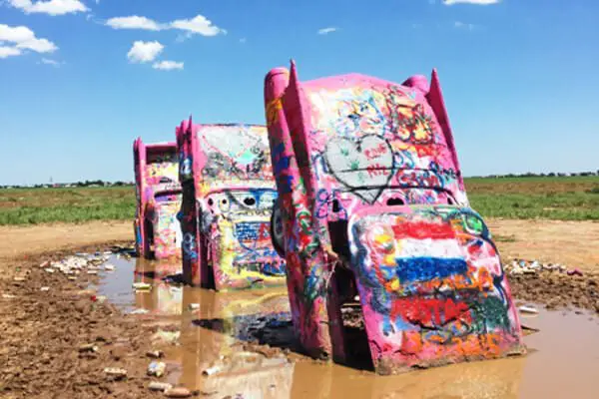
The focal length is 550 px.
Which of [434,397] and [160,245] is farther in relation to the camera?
[160,245]

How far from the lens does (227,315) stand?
7.64 meters

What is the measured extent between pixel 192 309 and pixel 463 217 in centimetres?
441

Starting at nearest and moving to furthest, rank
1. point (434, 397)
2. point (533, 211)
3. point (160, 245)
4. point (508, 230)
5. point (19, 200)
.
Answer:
point (434, 397)
point (160, 245)
point (508, 230)
point (533, 211)
point (19, 200)

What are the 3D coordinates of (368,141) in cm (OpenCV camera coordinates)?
(76, -64, 607)

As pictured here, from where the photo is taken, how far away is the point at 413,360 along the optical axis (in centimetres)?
481

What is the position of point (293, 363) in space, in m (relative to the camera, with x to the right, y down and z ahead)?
(-0.06, 1.56, 5.29)

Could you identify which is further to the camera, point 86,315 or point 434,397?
point 86,315

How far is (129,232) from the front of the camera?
21609mm

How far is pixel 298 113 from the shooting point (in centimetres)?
571

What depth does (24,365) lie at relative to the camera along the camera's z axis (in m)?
5.41

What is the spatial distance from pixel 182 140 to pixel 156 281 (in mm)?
2804

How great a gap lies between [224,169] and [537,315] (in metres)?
5.80

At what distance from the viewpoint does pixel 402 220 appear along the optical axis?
5.19 metres

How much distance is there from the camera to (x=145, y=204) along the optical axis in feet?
46.2

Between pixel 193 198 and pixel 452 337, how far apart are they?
636cm

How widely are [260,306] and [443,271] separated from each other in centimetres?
375

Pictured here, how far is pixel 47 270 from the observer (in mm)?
12211

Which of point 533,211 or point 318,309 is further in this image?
point 533,211

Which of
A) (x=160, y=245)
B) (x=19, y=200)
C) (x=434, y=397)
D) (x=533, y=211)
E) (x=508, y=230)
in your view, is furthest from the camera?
(x=19, y=200)

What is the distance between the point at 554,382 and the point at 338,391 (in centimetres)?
182

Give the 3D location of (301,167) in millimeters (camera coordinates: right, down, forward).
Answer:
(25, -331, 5660)

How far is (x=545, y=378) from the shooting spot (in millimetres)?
4727
